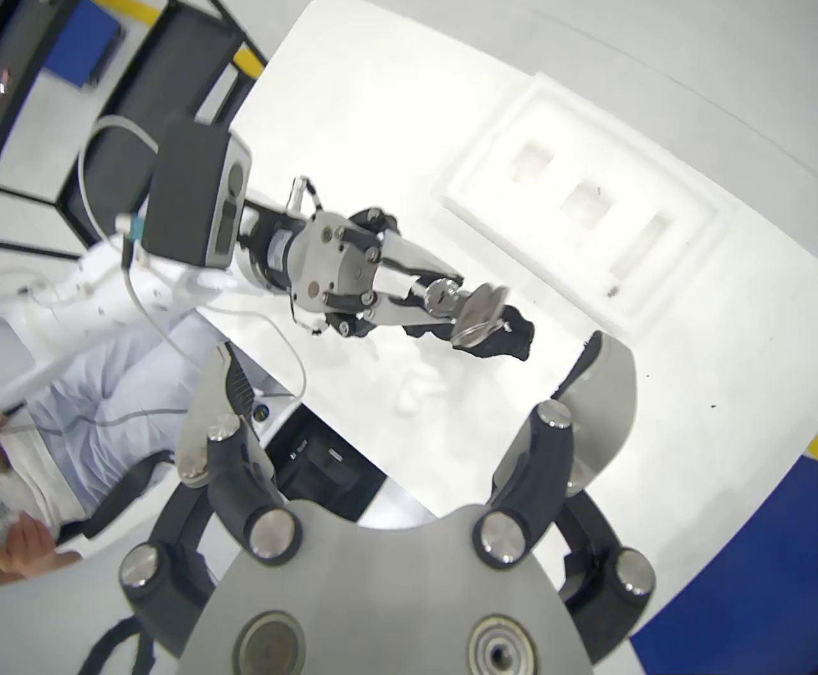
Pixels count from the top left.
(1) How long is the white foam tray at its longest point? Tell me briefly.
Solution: 32.1 centimeters end to end.
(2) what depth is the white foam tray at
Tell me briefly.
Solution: Roughly 38.0 centimeters.
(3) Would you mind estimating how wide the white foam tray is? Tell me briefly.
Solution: Looks like 22.0 centimeters.
